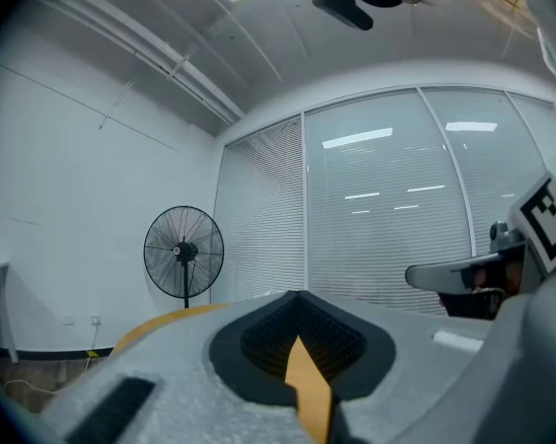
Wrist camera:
Between the pedestal fan and the point at <299, 85>, which is further from where the shot was taken? Answer in a sentence.
Answer: From the camera's viewpoint, the farther of the point at <299, 85> and the pedestal fan is the point at <299, 85>.
Give me the depth of the point at <164, 249>. Measure in centimeters. Answer in a sentence.
Answer: The distance between the camera and the point at <164, 249> comes out to 114.7 cm.
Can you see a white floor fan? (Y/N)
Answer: N
